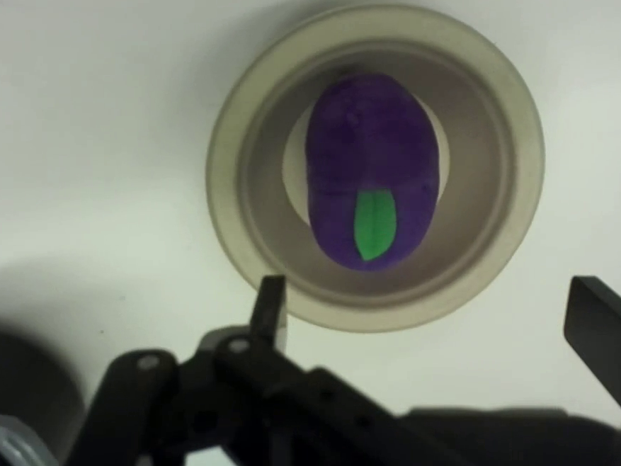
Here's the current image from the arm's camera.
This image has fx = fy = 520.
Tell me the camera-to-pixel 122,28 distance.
~245 millimeters

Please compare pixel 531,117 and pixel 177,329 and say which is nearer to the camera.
pixel 531,117

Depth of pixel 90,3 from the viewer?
~240 millimeters

